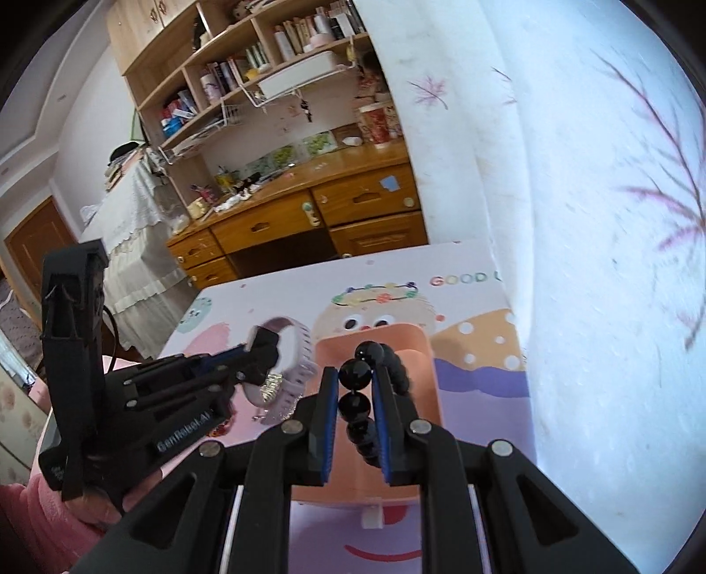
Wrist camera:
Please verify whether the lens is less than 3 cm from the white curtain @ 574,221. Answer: no
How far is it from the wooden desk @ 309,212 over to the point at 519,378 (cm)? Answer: Around 81 cm, point to point.
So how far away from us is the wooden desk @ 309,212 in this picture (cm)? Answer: I'd say 87 cm.
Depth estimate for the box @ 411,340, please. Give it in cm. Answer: Close to 29 cm.
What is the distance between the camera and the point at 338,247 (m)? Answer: It's about 0.95 m away.
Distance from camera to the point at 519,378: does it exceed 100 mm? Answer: yes
